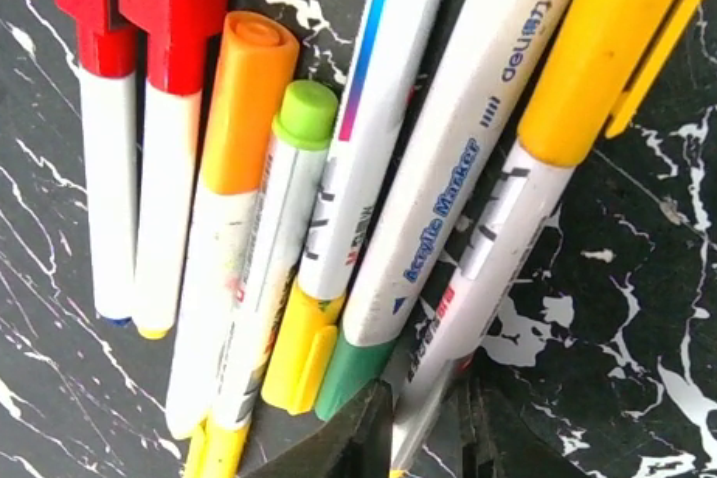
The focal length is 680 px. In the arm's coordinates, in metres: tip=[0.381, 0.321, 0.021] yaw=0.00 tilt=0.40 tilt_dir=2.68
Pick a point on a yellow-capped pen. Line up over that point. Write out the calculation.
Yellow-capped pen: at (533, 154)
Going straight down, the gripper lands at: (424, 393)
Gap right in the picture ~ 0.020 m
Gap up in the picture ~ 0.064 m
Picture right, in the arm's axes = (cos(yaw), sin(yaw)) = (cos(0.00), sin(0.00)) = (1.000, 0.000)
Picture up, in the arm's axes = (-sin(yaw), cos(yaw)) = (0.000, 1.000)
Move = gap right * picture right + gap up * picture up = 0.020 * (1.000, 0.000) + 0.064 * (0.000, 1.000) = (0.020, 0.064) m
New position = tip + move = (0.381, 0.321) + (0.020, 0.064) = (0.401, 0.385) m
Length of the move = sqrt(0.020**2 + 0.064**2) = 0.067 m
Already lined up (within 0.02 m)? 0.067 >= 0.02, so no
